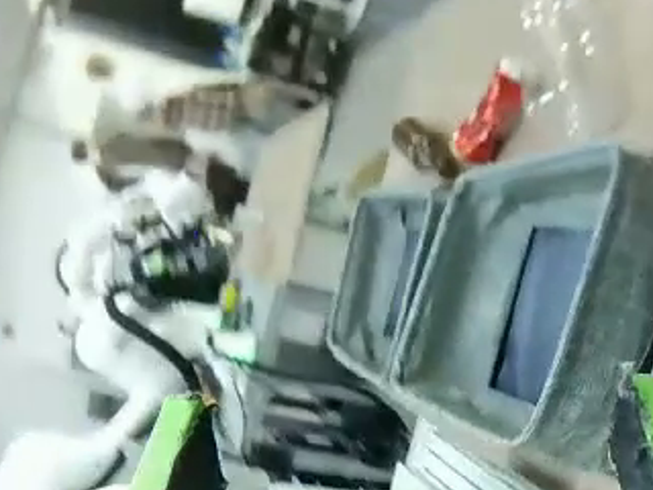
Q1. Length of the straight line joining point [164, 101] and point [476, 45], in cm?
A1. 530.6 centimetres

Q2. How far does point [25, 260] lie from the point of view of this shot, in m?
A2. 5.319 metres

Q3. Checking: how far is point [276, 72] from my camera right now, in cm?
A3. 677.8 centimetres

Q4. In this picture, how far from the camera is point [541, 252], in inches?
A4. 27.0 inches

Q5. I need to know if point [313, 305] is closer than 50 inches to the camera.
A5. no

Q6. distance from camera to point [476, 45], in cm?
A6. 96.9 centimetres

